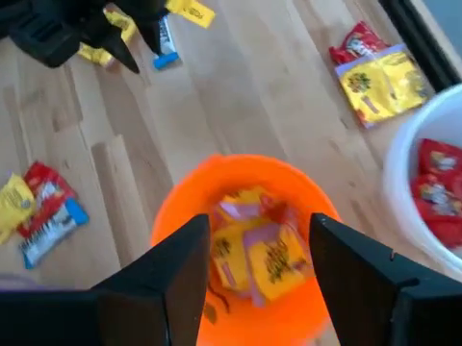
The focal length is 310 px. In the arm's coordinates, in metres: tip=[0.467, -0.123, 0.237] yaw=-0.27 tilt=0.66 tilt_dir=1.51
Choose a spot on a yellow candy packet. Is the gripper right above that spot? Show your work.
Yellow candy packet: at (10, 207)
Spot straight below the gripper: (279, 249)
Offset right in the picture ≈ -0.309 m
Offset up in the picture ≈ 0.049 m
Picture right, in the arm's axes = (cos(yaw), sin(yaw)) = (cos(-0.27), sin(-0.27)) = (0.964, -0.267)
Picture up, in the arm's axes = (-sin(yaw), cos(yaw)) = (0.267, 0.964)
Move = offset right × picture right + offset up × picture up = -0.309 × (0.964, -0.267) + 0.049 × (0.267, 0.964) = (-0.285, 0.130) m
New position = tip + move = (0.467, -0.123) + (-0.285, 0.130) = (0.182, 0.007) m
Distance to move = √((-0.285)² + 0.130²) = 0.313 m
Lined up (within 0.02 m)? 0.313 ≥ 0.02, so no
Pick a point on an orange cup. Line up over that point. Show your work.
Orange cup: at (290, 321)
Spot straight below the gripper: (279, 249)
Offset right in the picture ≈ 0.006 m
Offset up in the picture ≈ -0.056 m
Picture right, in the arm's axes = (cos(yaw), sin(yaw)) = (cos(-0.27), sin(-0.27)) = (0.964, -0.267)
Picture up, in the arm's axes = (-sin(yaw), cos(yaw)) = (0.267, 0.964)
Move = offset right × picture right + offset up × picture up = 0.006 × (0.964, -0.267) + (-0.056) × (0.267, 0.964) = (-0.009, -0.056) m
New position = tip + move = (0.467, -0.123) + (-0.009, -0.056) = (0.458, -0.179) m
Distance to move = √((-0.009)² + (-0.056)²) = 0.057 m
Lined up before the move (within 0.02 m)? 0.057 ≥ 0.02, so no
